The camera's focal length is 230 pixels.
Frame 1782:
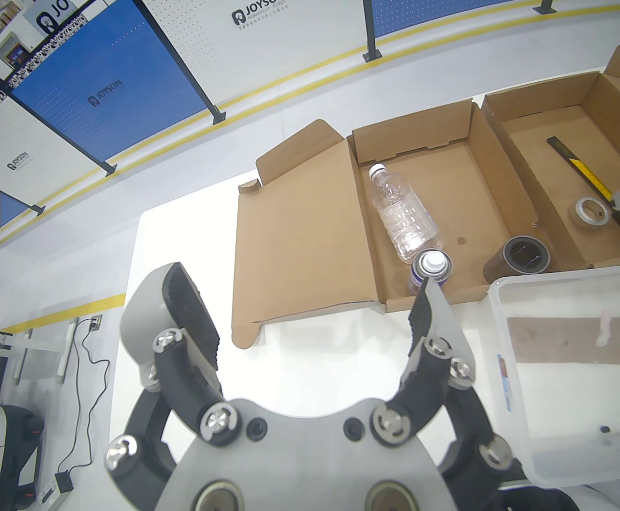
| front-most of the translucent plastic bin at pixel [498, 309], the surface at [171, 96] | The translucent plastic bin at pixel [498, 309]. |
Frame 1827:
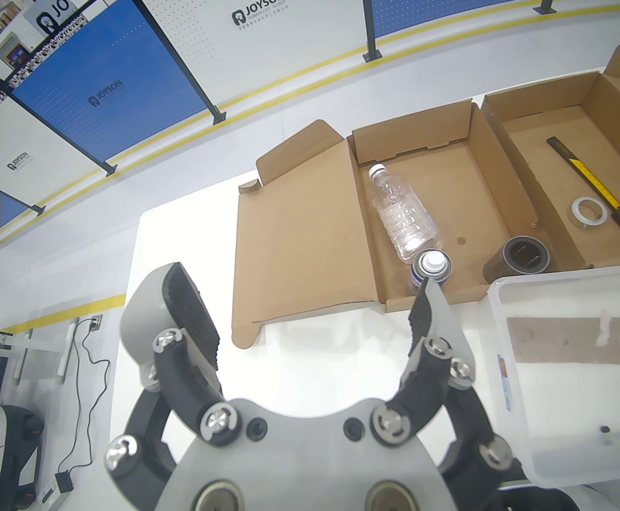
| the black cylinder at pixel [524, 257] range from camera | 10.7 in. |
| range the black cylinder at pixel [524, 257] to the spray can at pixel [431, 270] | 5.2 in. |
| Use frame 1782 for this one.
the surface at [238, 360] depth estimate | 15.9 in. |
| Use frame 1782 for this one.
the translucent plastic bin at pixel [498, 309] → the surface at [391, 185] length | 8.9 in. |
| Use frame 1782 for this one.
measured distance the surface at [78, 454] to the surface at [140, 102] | 108.1 in. |
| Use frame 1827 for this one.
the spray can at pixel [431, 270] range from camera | 10.2 in. |
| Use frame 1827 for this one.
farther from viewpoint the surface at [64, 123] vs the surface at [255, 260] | The surface at [64, 123]. |
